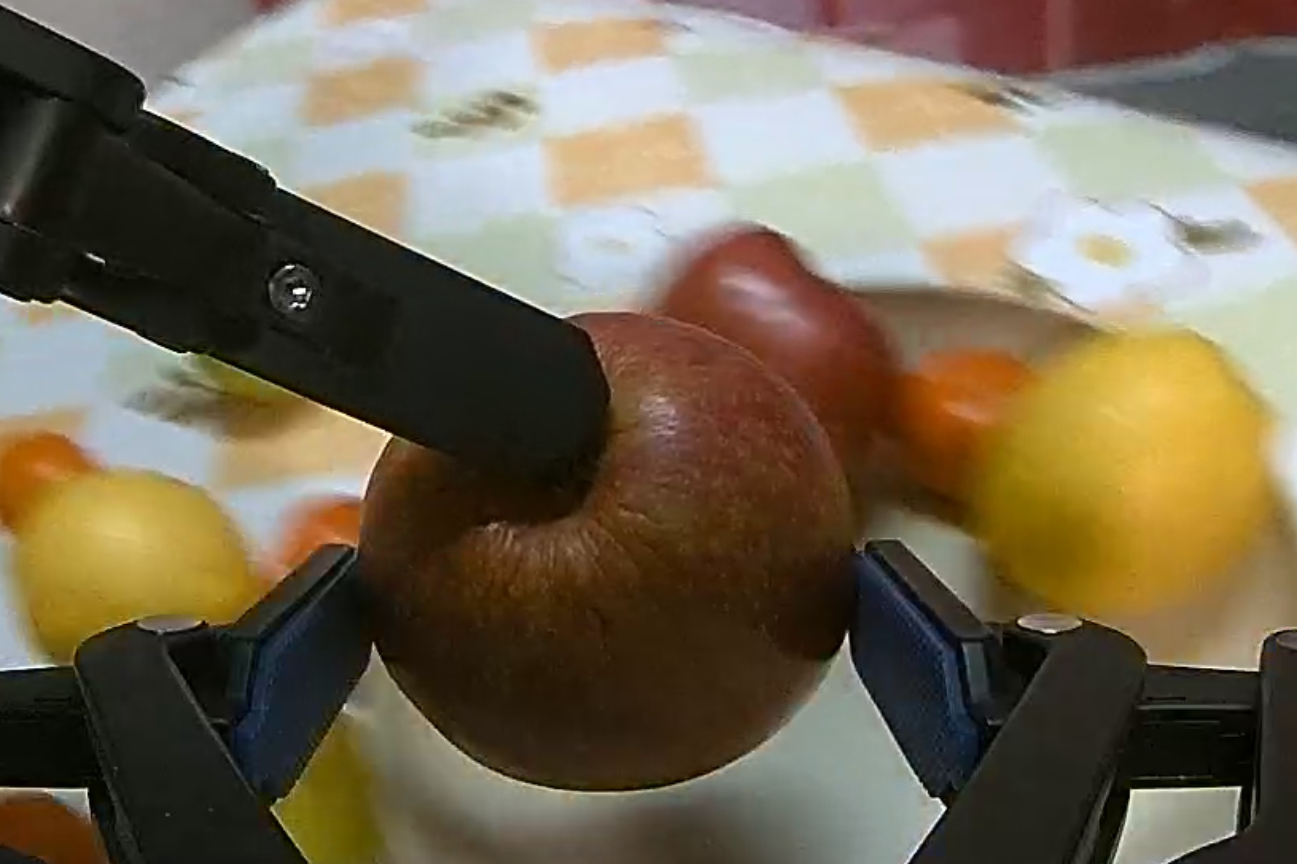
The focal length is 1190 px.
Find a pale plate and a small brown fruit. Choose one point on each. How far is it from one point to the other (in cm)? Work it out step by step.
Pale plate: at (828, 809), depth ≈ 21.2 cm
Small brown fruit: at (626, 630), depth ≈ 11.7 cm
Gap across the image ≈ 7.7 cm
Depth gap = 21.2 − 11.7 = 9.5 cm
Straight-line distance = √(gap across the image² + depth gap²) = √(7.7² + 9.5²) = 12.2 cm
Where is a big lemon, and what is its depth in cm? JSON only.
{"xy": [112, 543], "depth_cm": 24.6}
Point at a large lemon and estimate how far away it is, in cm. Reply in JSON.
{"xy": [1129, 479], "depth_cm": 20.5}
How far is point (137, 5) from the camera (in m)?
1.186
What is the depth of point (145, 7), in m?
1.189
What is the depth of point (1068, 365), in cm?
22.4
